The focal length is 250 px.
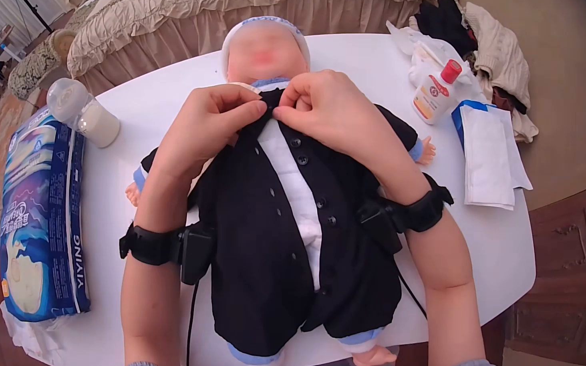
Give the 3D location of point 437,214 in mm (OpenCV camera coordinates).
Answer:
(142, 28, 209)

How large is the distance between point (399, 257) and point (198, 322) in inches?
11.70

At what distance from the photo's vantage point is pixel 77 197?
296 mm

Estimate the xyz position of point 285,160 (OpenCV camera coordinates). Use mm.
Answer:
(-7, -22, 240)

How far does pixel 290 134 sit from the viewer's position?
0.804 feet

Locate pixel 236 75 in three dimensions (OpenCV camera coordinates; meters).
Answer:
(-0.069, -0.139, 0.286)

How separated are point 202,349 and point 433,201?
0.346m

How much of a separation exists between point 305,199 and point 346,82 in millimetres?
116

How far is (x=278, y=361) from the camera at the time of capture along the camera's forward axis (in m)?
0.232

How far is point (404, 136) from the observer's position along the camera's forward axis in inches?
12.56

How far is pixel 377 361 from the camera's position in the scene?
0.235 meters

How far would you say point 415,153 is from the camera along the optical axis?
31.5cm

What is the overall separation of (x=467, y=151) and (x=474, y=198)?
0.076 m

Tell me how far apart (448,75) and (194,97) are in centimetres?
33.0

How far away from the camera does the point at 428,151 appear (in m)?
0.334

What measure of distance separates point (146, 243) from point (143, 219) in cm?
2.4

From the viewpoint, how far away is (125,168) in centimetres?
34.4

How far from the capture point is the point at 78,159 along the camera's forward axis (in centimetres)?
31.6
